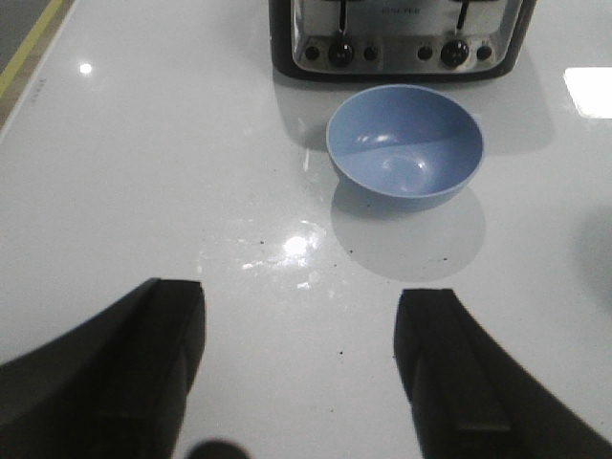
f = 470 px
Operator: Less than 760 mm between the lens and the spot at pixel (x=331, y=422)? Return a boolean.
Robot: true
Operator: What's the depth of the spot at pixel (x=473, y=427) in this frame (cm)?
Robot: 7.3 cm, roughly.
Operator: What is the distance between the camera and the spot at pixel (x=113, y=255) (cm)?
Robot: I'd say 40.9 cm.
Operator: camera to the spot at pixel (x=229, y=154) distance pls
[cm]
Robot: It's roughly 47.4 cm from the lens.
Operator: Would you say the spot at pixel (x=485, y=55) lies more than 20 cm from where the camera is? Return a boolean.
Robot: true
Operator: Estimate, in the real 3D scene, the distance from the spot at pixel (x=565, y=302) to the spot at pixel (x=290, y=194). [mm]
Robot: Approximately 246 mm.
